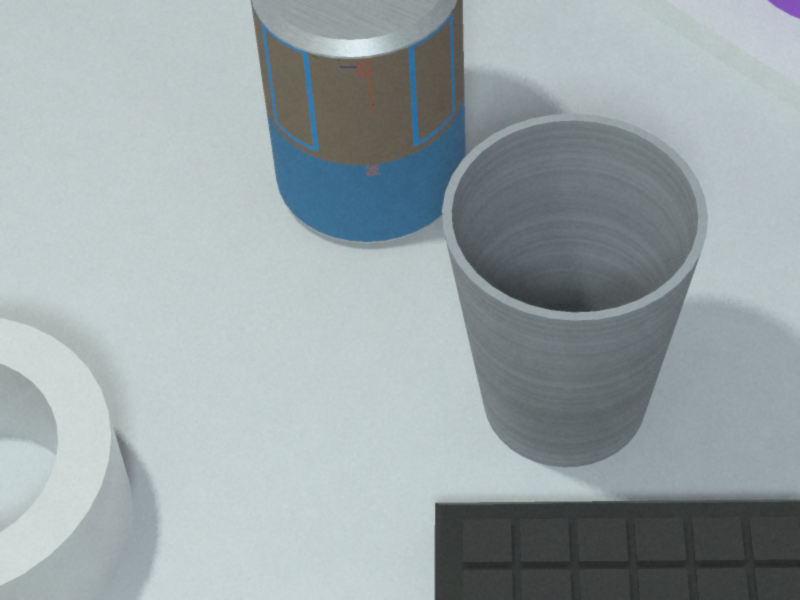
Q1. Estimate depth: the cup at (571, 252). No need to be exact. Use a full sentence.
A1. Judging by eye, the cup at (571, 252) is 67 cm from the camera.

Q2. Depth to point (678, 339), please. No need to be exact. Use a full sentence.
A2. From where the picture was taken, point (678, 339) is about 70 cm away.

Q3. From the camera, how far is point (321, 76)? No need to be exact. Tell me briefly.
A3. The z-distance from the camera to point (321, 76) is 66 cm.

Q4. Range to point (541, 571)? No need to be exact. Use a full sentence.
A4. Seen from the camera, point (541, 571) lies at a depth of 63 cm.

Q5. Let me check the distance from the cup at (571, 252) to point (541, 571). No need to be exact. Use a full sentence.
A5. Measured in 3D, the distance from the cup at (571, 252) to point (541, 571) is 11 cm.

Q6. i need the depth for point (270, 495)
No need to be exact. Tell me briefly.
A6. Judging by eye, point (270, 495) is 67 cm from the camera.

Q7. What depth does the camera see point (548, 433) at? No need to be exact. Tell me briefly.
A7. Along the camera's viewing axis, point (548, 433) is 65 cm out.

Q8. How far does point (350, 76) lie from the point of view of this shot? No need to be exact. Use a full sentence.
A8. From the viewpoint of this photo, point (350, 76) is 66 cm away.

